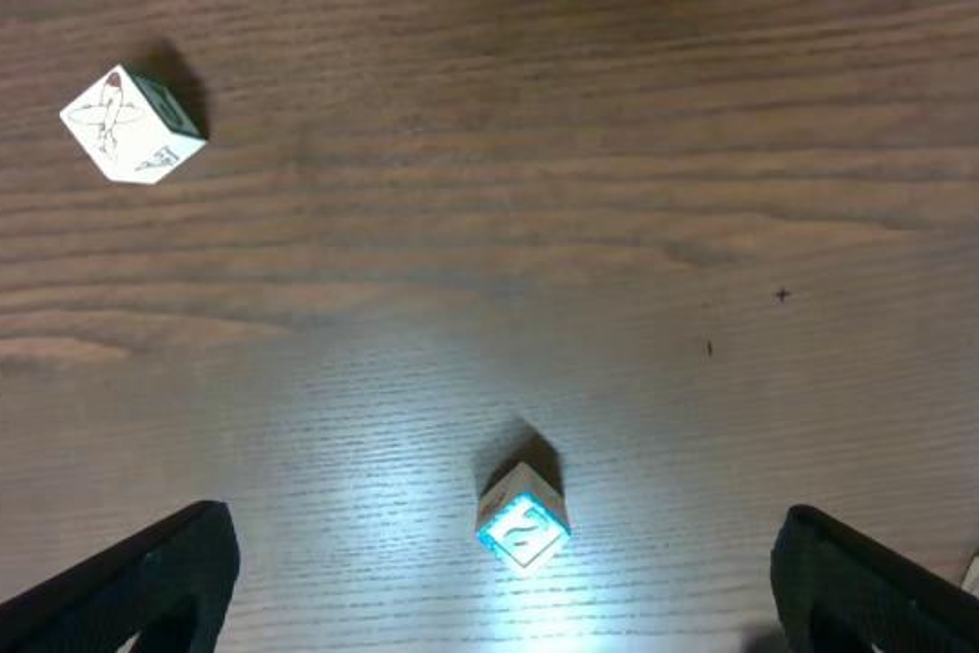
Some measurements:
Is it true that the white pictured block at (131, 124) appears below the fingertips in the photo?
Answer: no
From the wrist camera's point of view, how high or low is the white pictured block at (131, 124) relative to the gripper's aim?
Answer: up by 4.5 cm
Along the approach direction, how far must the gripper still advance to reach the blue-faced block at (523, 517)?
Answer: about 11.1 cm
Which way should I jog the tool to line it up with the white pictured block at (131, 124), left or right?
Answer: left
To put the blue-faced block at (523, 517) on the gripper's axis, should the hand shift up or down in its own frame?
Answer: down
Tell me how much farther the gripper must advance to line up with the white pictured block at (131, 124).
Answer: about 15.4 cm
